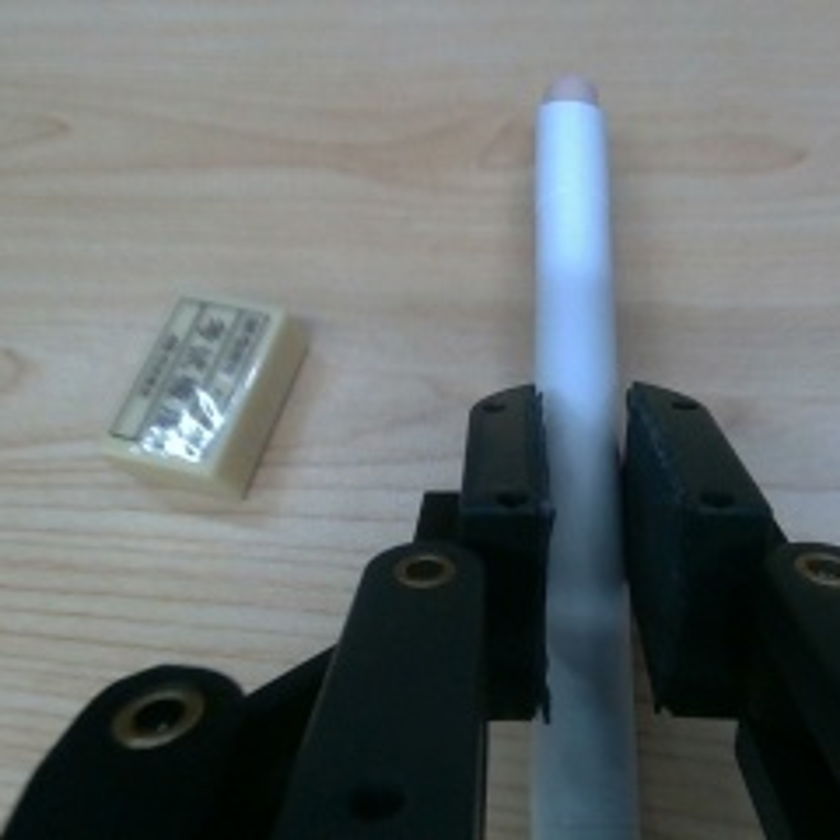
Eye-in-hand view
> Drawing a vertical divider line midway between the white pen at pixel <575, 264> and the small cream eraser at pixel <204, 386>, which side of it is the white pen at pixel <575, 264> on, left or right?
Right
> After a pan to centre the small cream eraser at pixel <204, 386> that stops halfway, on which side of centre does the small cream eraser at pixel <204, 386> remain, left or right?
Left
> If the white pen at pixel <575, 264> swapped spots with whatever lies at the centre of the frame, would the white pen at pixel <575, 264> head left or right?
Left
